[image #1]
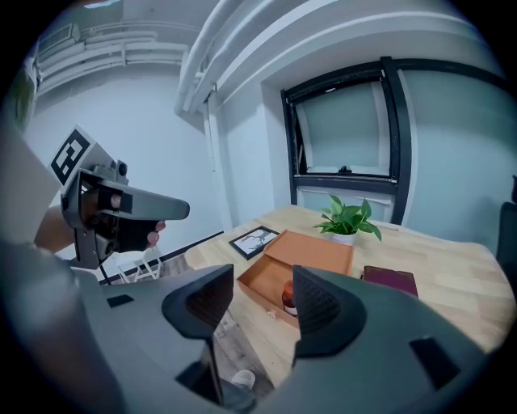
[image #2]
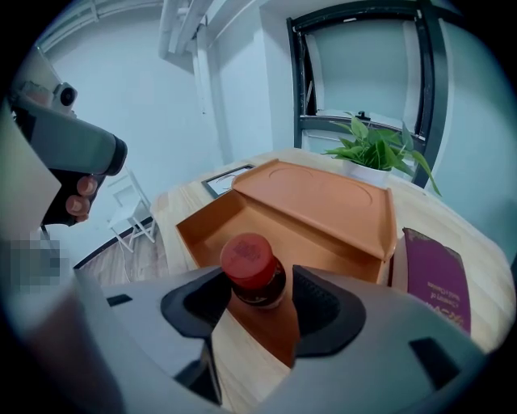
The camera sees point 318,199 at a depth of 16.0 cm.
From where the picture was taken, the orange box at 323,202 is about 15.3 cm away.
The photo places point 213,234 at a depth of 21.3 cm.
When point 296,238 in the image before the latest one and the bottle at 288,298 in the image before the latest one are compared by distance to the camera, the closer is the bottle at 288,298 in the image before the latest one.
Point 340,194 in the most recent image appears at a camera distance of 16.1 cm.
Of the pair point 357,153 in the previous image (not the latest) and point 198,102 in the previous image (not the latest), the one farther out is point 198,102 in the previous image (not the latest).
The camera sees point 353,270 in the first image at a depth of 29.9 cm.
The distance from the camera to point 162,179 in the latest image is 132.5 cm.
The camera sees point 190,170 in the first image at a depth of 155.4 cm.
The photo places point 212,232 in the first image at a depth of 192.8 cm.
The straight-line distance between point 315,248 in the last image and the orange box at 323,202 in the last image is 6.8 cm.
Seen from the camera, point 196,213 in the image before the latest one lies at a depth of 171.3 cm.
